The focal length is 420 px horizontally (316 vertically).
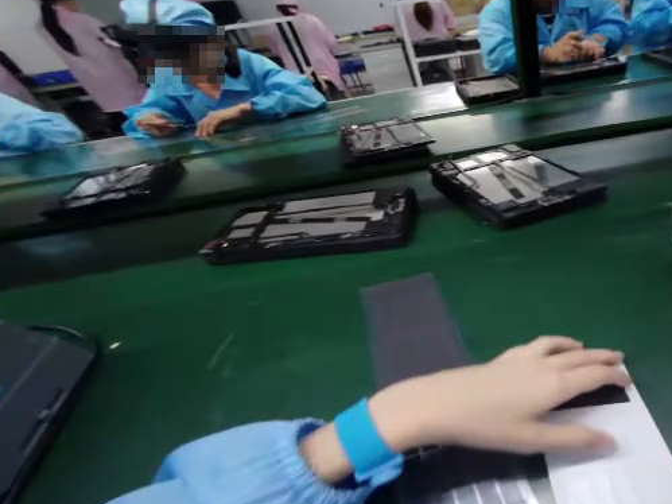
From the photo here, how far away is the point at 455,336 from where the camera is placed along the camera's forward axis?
343 mm

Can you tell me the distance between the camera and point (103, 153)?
5.390ft

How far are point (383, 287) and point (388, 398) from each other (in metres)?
0.212

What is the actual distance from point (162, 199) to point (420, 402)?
0.765 m

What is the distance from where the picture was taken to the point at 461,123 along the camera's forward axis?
1.532m

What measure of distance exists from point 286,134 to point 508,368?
1231 millimetres

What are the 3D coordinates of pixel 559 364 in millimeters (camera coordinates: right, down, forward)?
(131, 91, 225)

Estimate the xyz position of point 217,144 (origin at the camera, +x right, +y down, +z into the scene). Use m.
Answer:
(-0.293, -0.387, 1.307)

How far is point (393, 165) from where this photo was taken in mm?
733

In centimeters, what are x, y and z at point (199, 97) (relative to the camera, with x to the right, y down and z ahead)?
(-35.8, -58.5, 139.6)

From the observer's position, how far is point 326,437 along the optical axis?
231 mm

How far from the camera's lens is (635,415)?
22.0 centimetres

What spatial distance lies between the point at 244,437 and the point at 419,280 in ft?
0.781

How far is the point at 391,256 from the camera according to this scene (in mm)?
480

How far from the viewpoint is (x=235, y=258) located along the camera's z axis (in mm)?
577

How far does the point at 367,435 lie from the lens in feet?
0.712
